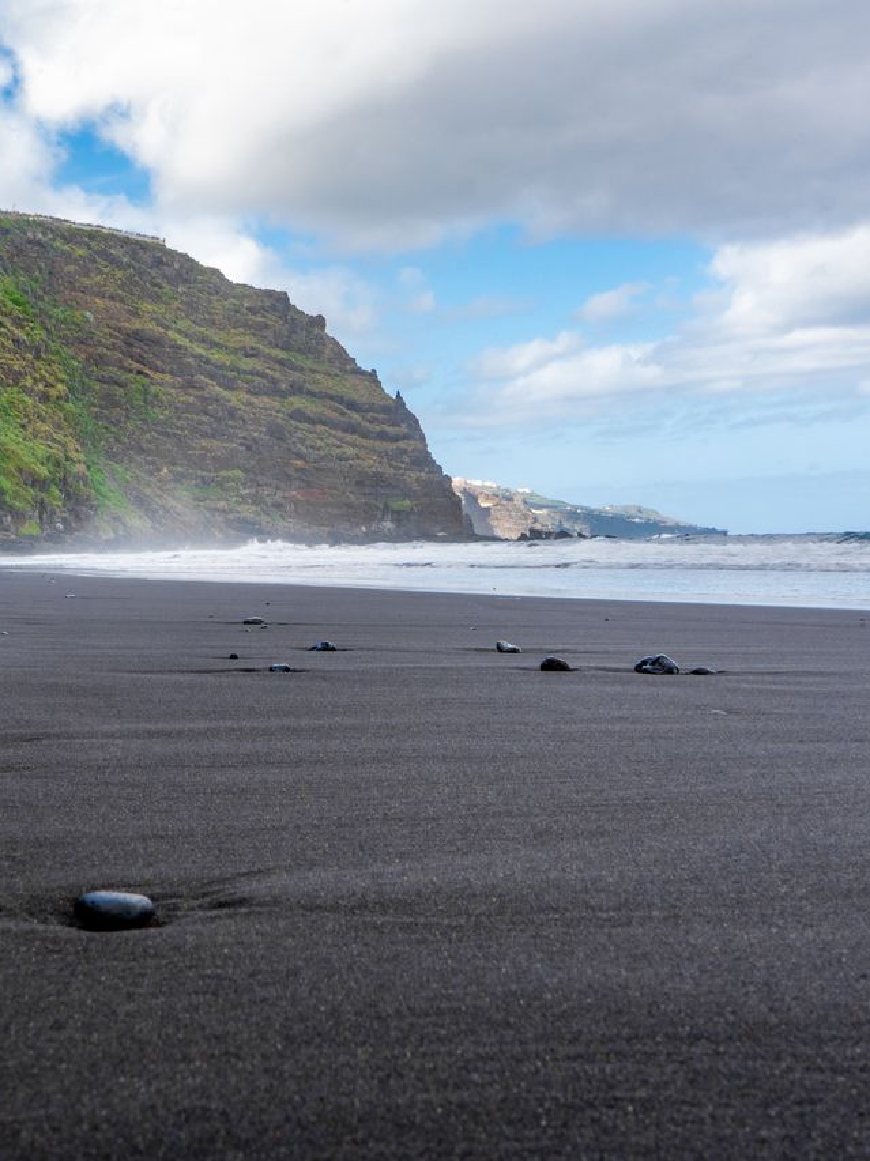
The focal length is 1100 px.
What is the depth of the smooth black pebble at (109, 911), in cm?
161.4
